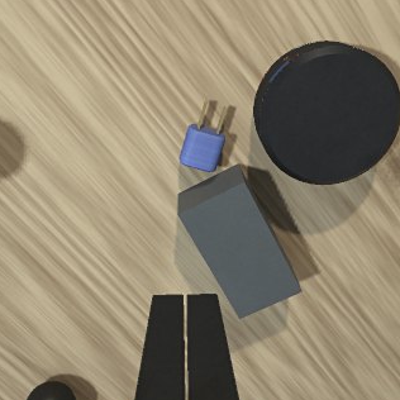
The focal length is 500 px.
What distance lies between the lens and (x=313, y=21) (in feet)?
1.008

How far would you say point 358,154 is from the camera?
30.5 centimetres

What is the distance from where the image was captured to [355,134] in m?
0.300

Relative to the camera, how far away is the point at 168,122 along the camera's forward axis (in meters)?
0.329

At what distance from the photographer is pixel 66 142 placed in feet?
1.090

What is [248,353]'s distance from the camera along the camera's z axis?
406mm

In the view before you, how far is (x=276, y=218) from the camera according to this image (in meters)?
0.359

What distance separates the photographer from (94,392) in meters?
0.417

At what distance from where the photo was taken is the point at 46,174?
1.117 feet
